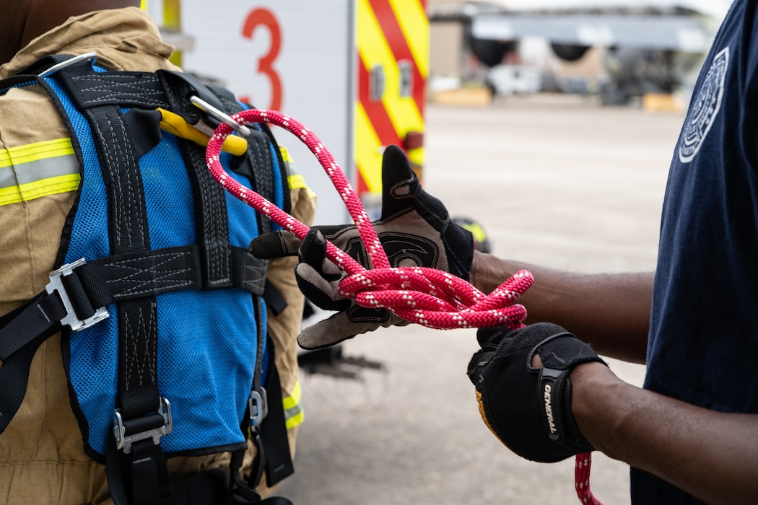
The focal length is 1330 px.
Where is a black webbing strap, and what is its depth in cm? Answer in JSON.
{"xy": [275, 433], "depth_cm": 137.0}
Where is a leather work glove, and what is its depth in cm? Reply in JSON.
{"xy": [400, 242], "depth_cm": 128.8}
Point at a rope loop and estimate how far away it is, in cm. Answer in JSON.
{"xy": [382, 279], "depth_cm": 115.5}
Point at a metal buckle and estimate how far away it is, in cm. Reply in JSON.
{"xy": [67, 301], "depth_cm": 115.1}
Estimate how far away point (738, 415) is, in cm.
102.3
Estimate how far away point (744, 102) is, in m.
0.99
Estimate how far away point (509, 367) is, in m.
1.12
